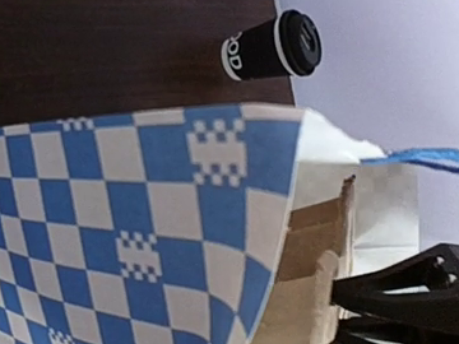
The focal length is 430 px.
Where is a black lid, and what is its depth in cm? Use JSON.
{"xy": [297, 28], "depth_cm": 50.1}
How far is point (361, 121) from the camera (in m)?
0.714
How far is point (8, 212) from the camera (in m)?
0.133
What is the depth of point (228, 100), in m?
0.584
